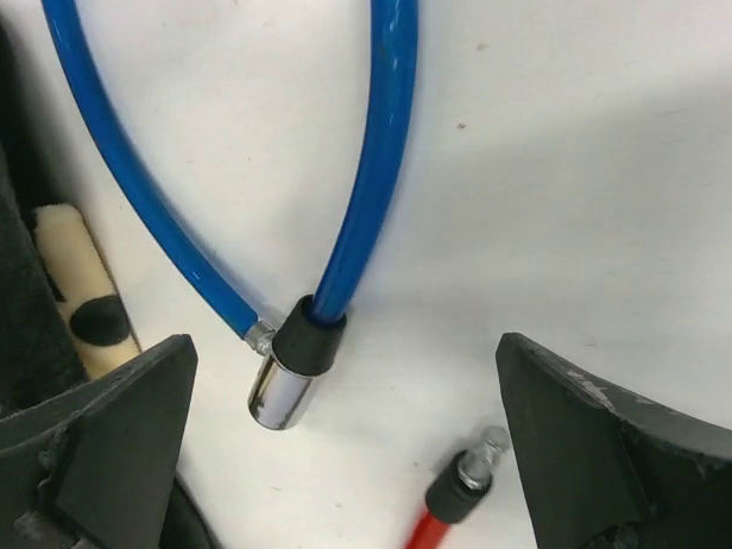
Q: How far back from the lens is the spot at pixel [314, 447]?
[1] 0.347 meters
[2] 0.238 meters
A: 2
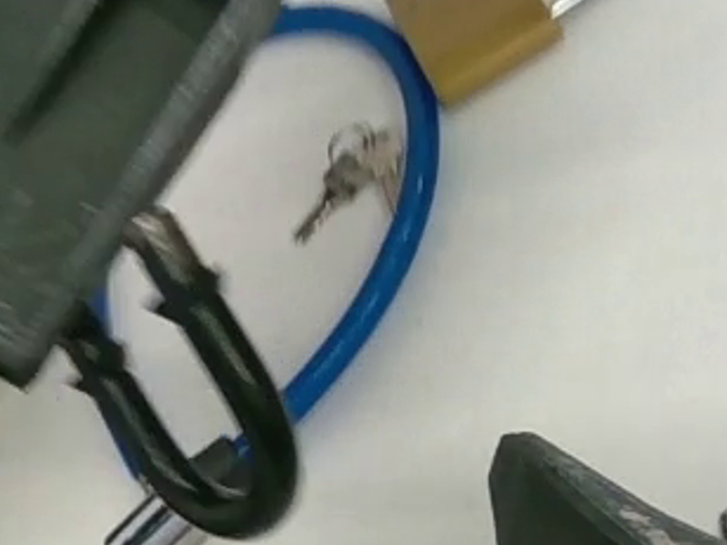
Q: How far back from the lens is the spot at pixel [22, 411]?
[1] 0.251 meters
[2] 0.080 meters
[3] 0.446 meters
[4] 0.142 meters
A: 3
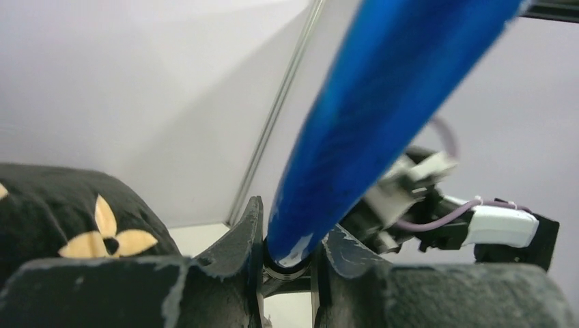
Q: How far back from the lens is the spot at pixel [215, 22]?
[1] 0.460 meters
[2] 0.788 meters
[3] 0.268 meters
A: 2
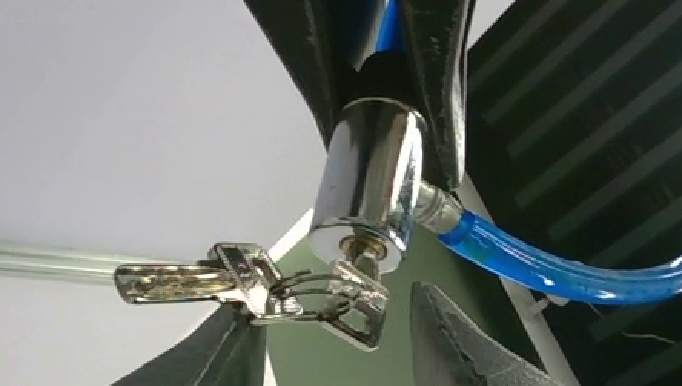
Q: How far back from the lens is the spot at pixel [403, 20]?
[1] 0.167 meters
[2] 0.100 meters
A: 1
